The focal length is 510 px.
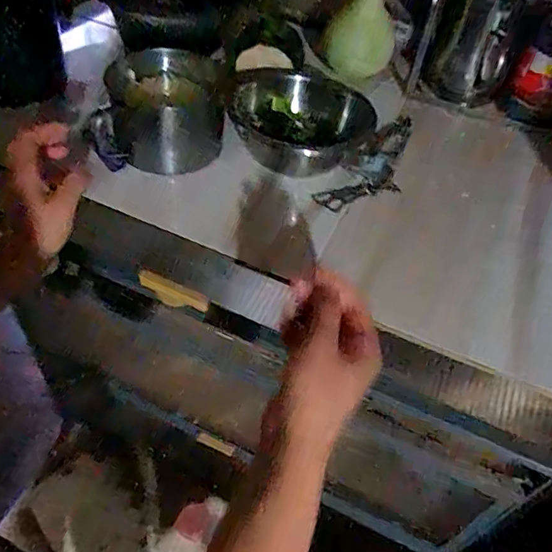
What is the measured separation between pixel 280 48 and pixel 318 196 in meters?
0.222

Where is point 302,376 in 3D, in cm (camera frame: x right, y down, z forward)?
(1.8, 6.7, 34.1)

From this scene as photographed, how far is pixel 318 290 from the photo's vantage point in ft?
1.229

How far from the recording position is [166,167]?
0.604m

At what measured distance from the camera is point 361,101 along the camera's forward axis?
650 mm

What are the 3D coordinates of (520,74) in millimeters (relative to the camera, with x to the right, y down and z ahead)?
(332, -273, 685)

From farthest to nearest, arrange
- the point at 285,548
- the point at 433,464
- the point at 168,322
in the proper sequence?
1. the point at 433,464
2. the point at 168,322
3. the point at 285,548

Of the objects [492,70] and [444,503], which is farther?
[444,503]

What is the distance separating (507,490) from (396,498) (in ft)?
0.717

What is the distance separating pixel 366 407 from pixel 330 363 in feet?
1.580

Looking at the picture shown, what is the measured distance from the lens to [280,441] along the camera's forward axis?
1.094ft

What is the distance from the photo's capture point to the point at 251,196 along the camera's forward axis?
2.158 ft

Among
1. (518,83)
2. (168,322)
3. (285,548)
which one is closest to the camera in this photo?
(285,548)

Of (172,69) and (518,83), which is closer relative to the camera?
(172,69)

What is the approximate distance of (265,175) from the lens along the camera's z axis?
0.633m

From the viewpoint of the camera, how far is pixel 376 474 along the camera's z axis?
0.898 meters

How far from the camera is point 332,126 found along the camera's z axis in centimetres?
68.8

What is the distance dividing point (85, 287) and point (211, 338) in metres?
0.138

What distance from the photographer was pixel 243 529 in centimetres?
31.4

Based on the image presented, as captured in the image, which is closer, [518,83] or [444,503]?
[518,83]

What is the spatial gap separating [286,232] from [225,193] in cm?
9.5

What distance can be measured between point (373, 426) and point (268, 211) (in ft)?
1.308

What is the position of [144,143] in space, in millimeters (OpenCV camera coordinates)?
(-159, -162, 605)
